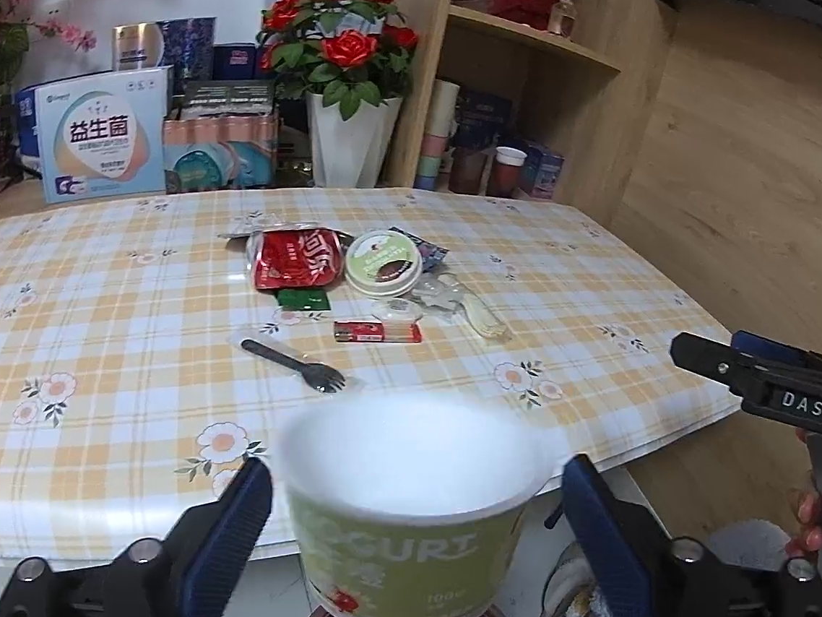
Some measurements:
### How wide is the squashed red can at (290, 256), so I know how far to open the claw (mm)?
Maybe 94 millimetres.

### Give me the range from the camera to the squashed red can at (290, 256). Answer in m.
Estimated at 0.464 metres.

